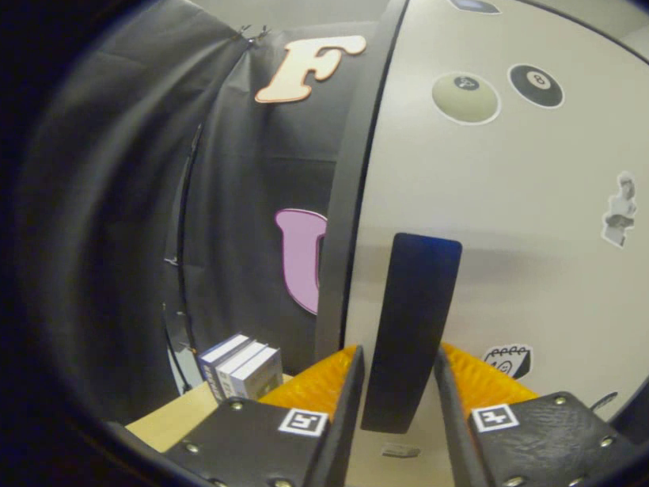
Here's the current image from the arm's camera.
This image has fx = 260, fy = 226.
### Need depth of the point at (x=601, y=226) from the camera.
It's about 0.088 m away.

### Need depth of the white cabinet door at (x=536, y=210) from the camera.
It's about 0.105 m away.

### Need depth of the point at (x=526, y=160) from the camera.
It's about 0.105 m away.

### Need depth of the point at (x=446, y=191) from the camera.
It's about 0.121 m away.

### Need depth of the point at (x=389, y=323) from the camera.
It's about 0.111 m away.

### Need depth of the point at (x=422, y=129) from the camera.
It's about 0.124 m away.

